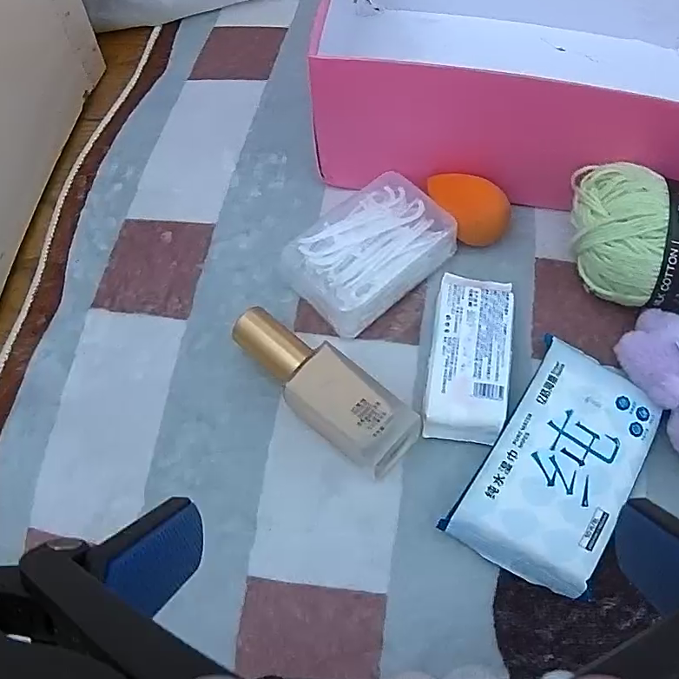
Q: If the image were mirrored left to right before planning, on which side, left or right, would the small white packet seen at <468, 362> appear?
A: Left
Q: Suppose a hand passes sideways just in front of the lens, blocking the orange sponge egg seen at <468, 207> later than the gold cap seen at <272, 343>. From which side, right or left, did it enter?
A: Left
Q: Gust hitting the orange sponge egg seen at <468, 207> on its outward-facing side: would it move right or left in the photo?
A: Left
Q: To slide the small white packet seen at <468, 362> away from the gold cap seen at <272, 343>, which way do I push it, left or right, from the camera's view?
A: Right
